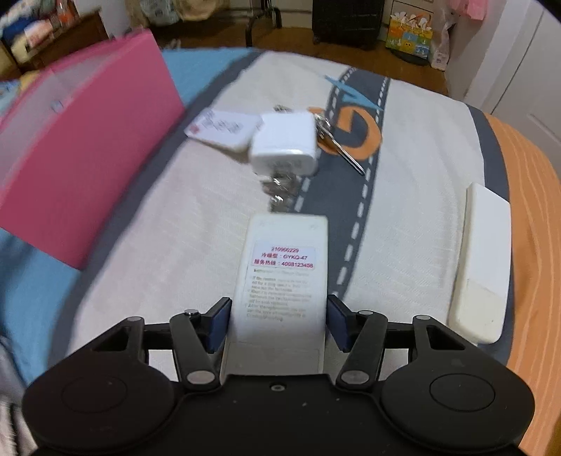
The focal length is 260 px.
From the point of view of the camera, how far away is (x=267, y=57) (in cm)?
29.9

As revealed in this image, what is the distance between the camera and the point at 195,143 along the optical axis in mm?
230

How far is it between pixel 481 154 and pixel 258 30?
5.032 feet

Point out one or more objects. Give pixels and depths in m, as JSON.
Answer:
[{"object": "white tag", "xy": [224, 127], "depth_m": 0.213}, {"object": "white remote", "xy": [282, 276], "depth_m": 0.135}, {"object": "white charger", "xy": [286, 143], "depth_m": 0.193}, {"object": "pink box", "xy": [87, 168], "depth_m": 0.162}]

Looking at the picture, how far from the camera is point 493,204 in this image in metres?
0.179

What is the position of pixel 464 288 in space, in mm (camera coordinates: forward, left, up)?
(152, -133, -33)

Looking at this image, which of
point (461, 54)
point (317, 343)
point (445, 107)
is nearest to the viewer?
point (317, 343)

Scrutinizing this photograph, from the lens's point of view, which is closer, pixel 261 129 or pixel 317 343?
pixel 317 343

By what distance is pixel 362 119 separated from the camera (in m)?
0.233

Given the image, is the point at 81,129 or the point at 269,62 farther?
the point at 269,62

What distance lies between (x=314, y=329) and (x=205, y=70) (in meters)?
0.348

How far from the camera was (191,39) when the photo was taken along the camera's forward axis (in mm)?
1165

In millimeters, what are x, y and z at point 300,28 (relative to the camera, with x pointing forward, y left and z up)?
(1161, -131, 1270)

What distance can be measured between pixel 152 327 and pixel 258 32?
1.655m

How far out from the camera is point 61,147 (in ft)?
0.432

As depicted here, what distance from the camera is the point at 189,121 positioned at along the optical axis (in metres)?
0.242

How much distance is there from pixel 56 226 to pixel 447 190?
0.330 metres

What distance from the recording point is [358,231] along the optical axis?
190 millimetres
